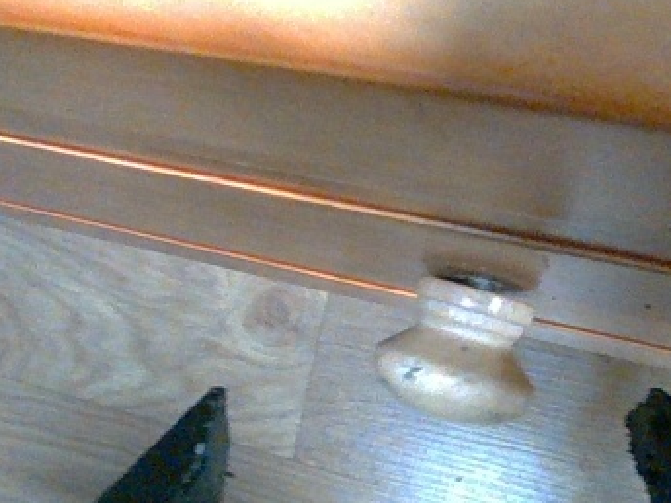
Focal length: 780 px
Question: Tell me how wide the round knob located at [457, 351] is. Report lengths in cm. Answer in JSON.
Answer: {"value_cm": 2.1}

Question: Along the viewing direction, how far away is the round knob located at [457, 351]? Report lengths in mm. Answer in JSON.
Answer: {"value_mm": 115}

